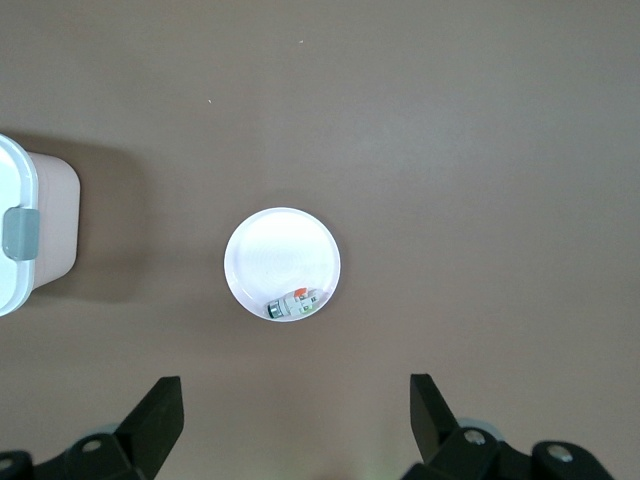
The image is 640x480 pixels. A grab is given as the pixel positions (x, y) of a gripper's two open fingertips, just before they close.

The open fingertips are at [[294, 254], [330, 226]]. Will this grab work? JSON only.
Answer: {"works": true}

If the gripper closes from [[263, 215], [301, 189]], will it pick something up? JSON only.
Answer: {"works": false, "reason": "finger_hits_object"}

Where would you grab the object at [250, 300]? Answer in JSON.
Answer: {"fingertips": [[286, 203], [290, 252]]}

